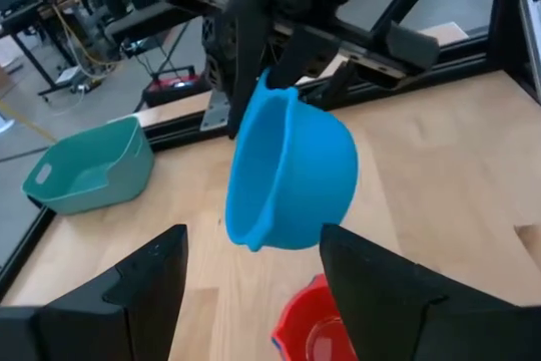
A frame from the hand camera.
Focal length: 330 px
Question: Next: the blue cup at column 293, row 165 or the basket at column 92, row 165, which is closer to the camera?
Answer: The closer one is the blue cup.

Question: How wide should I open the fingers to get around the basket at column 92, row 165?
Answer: The basket at column 92, row 165: about 22.0 cm.

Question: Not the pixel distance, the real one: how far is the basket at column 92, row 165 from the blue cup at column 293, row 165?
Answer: I get 60.2 cm.

